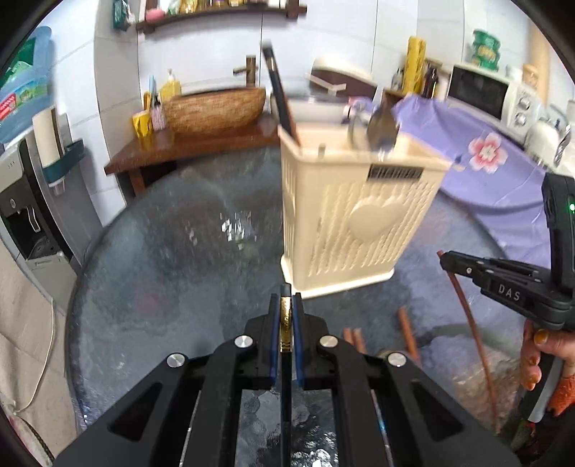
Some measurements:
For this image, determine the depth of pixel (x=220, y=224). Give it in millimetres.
321

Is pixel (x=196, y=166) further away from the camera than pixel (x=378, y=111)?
Yes

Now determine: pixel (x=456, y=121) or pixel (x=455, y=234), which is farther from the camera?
pixel (x=456, y=121)

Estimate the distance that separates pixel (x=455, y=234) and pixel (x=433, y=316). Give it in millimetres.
211

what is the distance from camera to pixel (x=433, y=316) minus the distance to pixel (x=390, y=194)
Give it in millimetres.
60

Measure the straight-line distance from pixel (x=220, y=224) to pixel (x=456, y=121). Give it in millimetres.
950

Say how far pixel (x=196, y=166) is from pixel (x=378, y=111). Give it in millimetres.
434

